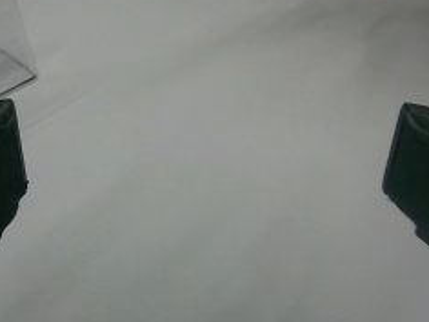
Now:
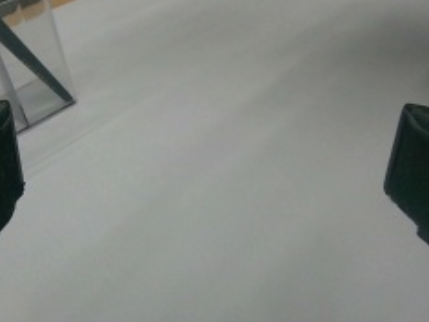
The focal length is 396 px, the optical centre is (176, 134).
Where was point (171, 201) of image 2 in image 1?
[145, 195]
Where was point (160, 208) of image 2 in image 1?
[132, 203]
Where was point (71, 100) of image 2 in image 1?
[32, 75]
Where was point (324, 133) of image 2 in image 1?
[310, 122]
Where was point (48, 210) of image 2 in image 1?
hidden
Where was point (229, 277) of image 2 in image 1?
[210, 286]
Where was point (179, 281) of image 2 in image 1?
[153, 290]
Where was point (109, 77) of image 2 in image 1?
[76, 49]
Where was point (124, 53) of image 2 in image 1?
[92, 22]
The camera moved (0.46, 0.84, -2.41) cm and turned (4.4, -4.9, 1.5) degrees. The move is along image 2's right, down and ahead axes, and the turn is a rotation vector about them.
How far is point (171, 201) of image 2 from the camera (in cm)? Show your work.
Match in image 1: (145, 195)
Lens distortion: small
Corrected for the turn = (145, 195) rotated by (-4.4, 4.9, -1.5) degrees = (181, 227)
Parallax in y = 227 - 201 = 26 px
Pixels from centre = 227 - 134 = 93 px
Depth = (focal length * move down - pixels from centre * move ahead) / parallax = (396 * 0.84 - 93 * (-2.41)) / 26 = (332.64 - (-224.13)) / 26 = 556.77 / 26 = 21.4 cm
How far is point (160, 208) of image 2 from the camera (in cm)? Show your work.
Match in image 1: (132, 203)
Lens distortion: small
Corrected for the turn = (132, 203) rotated by (-4.4, 4.9, -1.5) degrees = (168, 235)
Parallax in y = 235 - 208 = 27 px
Pixels from centre = 235 - 134 = 101 px
Depth = (focal length * move down - pixels from centre * move ahead) / parallax = (396 * 0.84 - 101 * (-2.41)) / 27 = (332.64 - (-243.41)) / 27 = 576.05 / 27 = 21.3 cm
